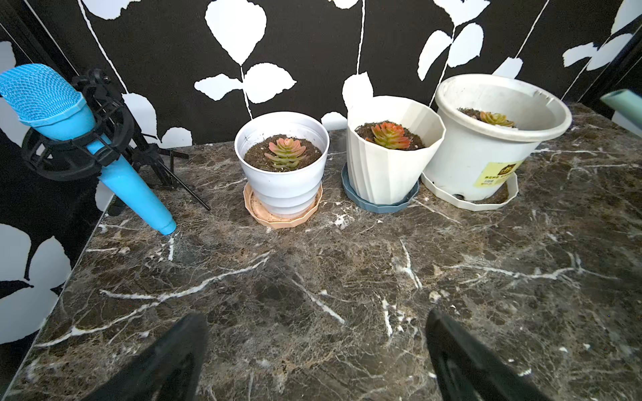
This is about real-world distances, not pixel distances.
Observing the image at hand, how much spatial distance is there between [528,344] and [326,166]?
365mm

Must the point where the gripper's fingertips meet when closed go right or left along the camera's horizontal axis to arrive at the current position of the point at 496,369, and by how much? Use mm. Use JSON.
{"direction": "right", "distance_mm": 50}

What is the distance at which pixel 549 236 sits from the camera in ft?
1.134

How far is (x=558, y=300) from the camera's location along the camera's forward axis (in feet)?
0.943

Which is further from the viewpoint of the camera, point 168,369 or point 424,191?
point 424,191

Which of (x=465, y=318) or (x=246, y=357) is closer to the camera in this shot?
(x=246, y=357)

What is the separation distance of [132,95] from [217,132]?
16.0 cm

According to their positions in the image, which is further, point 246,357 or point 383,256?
point 383,256

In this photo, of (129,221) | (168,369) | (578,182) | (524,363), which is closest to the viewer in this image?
(168,369)

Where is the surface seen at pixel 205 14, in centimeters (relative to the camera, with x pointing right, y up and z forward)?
(-18.2, 27.9, 37.3)

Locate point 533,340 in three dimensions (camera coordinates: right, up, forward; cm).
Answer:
(25.3, -15.8, 26.0)

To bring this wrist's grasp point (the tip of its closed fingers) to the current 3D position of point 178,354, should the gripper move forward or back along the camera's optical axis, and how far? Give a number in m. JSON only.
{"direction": "back", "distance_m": 0.019}

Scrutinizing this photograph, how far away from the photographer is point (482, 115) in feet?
1.165

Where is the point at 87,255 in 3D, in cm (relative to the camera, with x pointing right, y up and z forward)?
(-34.1, -8.6, 33.6)

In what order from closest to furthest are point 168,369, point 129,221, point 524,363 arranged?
point 168,369
point 524,363
point 129,221

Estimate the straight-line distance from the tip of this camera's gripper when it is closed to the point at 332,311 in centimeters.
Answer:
20.8

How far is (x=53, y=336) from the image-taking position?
27.0 cm

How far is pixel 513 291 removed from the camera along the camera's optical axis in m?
0.295

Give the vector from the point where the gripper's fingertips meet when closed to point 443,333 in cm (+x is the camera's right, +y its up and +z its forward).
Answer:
(4.7, 0.2, -1.2)

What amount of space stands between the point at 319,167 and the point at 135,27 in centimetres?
38.1

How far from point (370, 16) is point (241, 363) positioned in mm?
544

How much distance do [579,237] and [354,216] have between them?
0.342m

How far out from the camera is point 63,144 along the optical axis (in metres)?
0.213

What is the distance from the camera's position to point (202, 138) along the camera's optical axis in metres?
0.523

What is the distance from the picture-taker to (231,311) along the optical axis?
285 millimetres

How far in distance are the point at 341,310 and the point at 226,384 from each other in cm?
14.5

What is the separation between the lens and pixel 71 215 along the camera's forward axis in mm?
381
